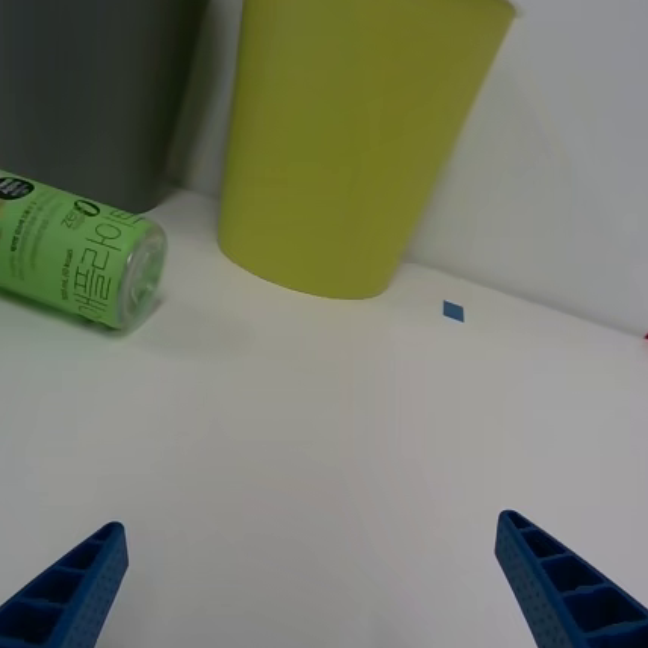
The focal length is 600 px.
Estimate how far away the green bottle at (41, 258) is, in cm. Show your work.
Physical span ≈ 5.9 cm
Opposite edges: (29, 296), (64, 193)
Span in the image = sqrt((64 - 29)^2 + (296 - 193)^2) = 109 px
Depth = focal length * physical span / span in the image = 600 * 5.9 / 109 = 32.5 cm
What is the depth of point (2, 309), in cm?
32.7
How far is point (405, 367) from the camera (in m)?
0.40
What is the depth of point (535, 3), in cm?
49.9
